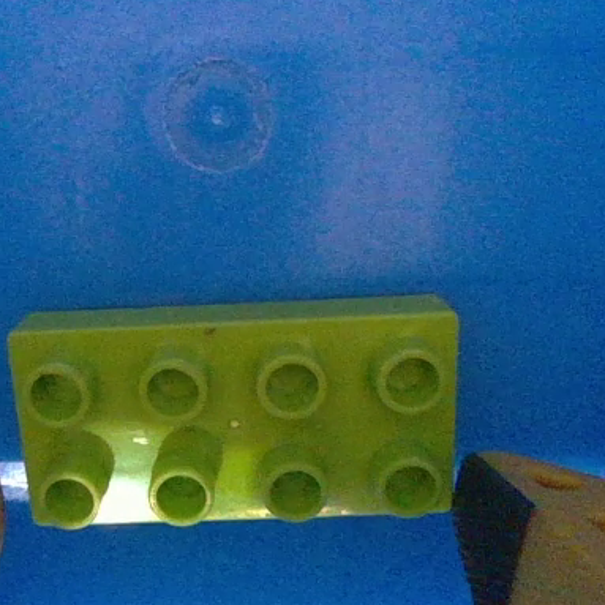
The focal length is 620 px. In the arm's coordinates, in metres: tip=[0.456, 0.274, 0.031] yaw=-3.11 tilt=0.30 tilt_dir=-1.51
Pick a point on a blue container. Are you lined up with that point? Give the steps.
Blue container: pixel (460, 95)
Where the gripper would land: (230, 490)
Offset right in the picture ~ 0.034 m
Offset up in the picture ~ 0.057 m
Picture right, in the arm's axes = (cos(yaw), sin(yaw)) = (cos(-3.11), sin(-3.11)) = (-1.000, -0.032)
Picture up, in the arm's axes = (-sin(yaw), cos(yaw)) = (0.032, -1.000)
Move = offset right * picture right + offset up * picture up = 0.034 * (-1.000, -0.032) + 0.057 * (0.032, -1.000) = (-0.032, -0.058) m
Target = tip + move = (0.456, 0.274) + (-0.032, -0.058) = (0.424, 0.216) m
Distance to move = sqrt((-0.032)**2 + (-0.058)**2) = 0.066 m
Lined up (within 0.02 m)? 0.066 >= 0.02, so no
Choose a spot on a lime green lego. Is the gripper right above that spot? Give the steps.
Lime green lego: pixel (288, 411)
Where the gripper would land: (230, 490)
Offset right in the picture ~ 0.008 m
Offset up in the picture ~ 0.015 m
Picture right, in the arm's axes = (cos(yaw), sin(yaw)) = (cos(-3.11), sin(-3.11)) = (-1.000, -0.032)
Picture up, in the arm's axes = (-sin(yaw), cos(yaw)) = (0.032, -1.000)
Move = offset right * picture right + offset up * picture up = 0.008 * (-1.000, -0.032) + 0.015 * (0.032, -1.000) = (-0.008, -0.015) m
Target = tip + move = (0.456, 0.274) + (-0.008, -0.015) = (0.448, 0.259) m
Distance to move = sqrt((-0.008)**2 + (-0.015)**2) = 0.017 m
Lined up (within 0.02 m)? 0.017 < 0.02, so yes
